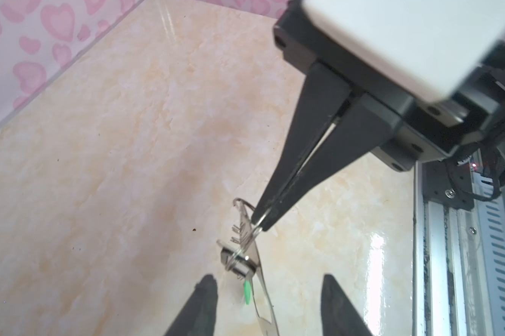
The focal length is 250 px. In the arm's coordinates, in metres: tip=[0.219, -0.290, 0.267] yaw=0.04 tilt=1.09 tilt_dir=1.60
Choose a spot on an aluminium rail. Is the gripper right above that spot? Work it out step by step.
Aluminium rail: pixel (439, 270)
Spot straight below the gripper: (261, 324)
Error right in the image ≈ 0.242 m
Error up in the image ≈ 0.052 m
Image right, in the arm's axes = (cos(yaw), sin(yaw)) = (cos(0.04), sin(0.04)) = (0.999, 0.040)
Image up, in the arm's axes = (-sin(yaw), cos(yaw)) = (-0.040, 0.999)
Move = error right × image right + error up × image up = 0.242 × (0.999, 0.040) + 0.052 × (-0.040, 0.999) = (0.240, 0.062) m
Goal = tip + move = (0.219, -0.290) + (0.240, 0.062) = (0.459, -0.228) m
Length of the move = √(0.240² + 0.062²) = 0.248 m
Lined up (within 0.02 m)? 0.248 ≥ 0.02, so no
